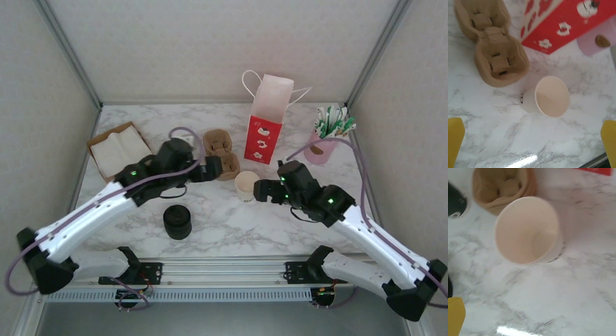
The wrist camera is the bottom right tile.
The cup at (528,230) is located 8.1 in from the end effector's fingertips.
